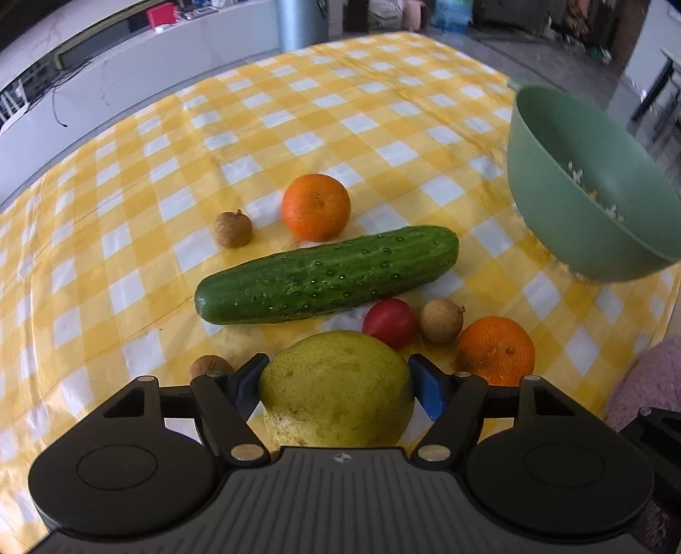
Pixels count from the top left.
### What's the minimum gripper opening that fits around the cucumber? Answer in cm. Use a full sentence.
The physical width of the cucumber comes out to 3.7 cm.

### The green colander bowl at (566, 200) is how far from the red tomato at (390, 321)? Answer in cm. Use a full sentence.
The actual distance between the red tomato and the green colander bowl is close to 13.3 cm.

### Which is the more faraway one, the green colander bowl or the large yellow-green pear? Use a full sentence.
Given the green colander bowl and the large yellow-green pear, the farther one from the lens is the green colander bowl.

